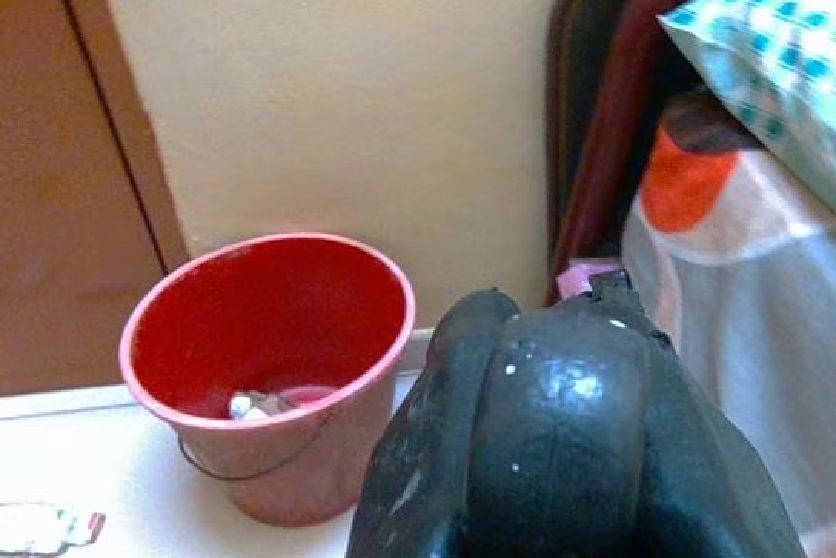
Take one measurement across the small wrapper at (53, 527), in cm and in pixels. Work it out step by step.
Actual span ~ 6.3 cm
Endpoints: (53, 503), (53, 557)
Apparent span = 557 - 503 = 54 px
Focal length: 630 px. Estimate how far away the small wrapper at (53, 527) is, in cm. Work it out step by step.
Depth = focal length * actual span / apparent span = 630 * 6.3 / 54 = 73.5 cm
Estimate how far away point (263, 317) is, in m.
0.791
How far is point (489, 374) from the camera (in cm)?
6.3
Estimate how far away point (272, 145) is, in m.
0.686
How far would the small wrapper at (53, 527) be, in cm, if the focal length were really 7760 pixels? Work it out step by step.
Depth = focal length * actual span / apparent span = 7760 * 6.3 / 54 = 905.3 cm
